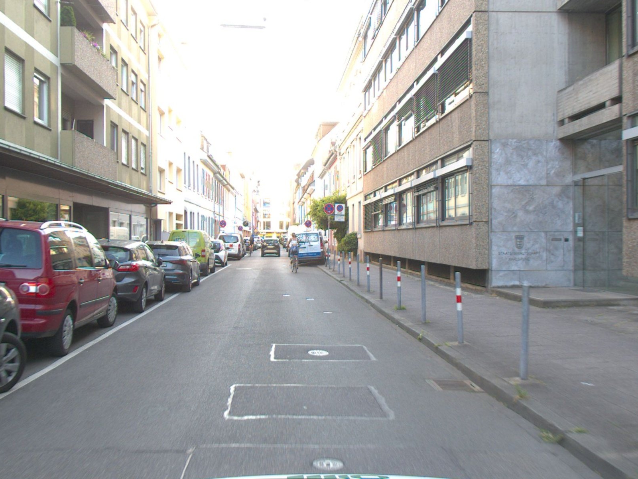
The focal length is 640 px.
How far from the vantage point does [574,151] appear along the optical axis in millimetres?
16080

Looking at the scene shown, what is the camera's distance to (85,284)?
9255 mm

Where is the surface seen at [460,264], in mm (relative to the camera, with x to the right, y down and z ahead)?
(3848, 660, 17644)

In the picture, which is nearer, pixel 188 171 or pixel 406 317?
pixel 406 317

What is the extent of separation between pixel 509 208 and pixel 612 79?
373 centimetres

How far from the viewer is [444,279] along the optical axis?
2076cm

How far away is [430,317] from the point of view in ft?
40.0

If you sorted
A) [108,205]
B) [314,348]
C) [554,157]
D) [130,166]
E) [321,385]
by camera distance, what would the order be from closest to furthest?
[321,385], [314,348], [554,157], [108,205], [130,166]

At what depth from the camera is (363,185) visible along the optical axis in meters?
37.8

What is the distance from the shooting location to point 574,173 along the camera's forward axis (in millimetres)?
16038

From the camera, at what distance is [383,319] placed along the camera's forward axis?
12.8 m

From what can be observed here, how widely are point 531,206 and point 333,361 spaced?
9413 mm

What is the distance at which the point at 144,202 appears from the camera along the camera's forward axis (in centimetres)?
3013

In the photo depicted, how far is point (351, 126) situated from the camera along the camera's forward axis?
1723 inches

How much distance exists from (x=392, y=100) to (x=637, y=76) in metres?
15.6

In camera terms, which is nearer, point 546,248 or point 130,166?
point 546,248

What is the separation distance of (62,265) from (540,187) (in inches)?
462

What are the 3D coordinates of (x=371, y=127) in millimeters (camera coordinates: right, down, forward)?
(2770, -5628, 33916)

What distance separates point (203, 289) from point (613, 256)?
11534mm

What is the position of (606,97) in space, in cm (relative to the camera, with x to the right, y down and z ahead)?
(609, -287, 1380)

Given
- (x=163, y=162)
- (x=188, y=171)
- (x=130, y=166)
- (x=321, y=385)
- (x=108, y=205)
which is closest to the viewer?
(x=321, y=385)

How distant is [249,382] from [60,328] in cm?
291

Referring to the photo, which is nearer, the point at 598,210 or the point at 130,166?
the point at 598,210
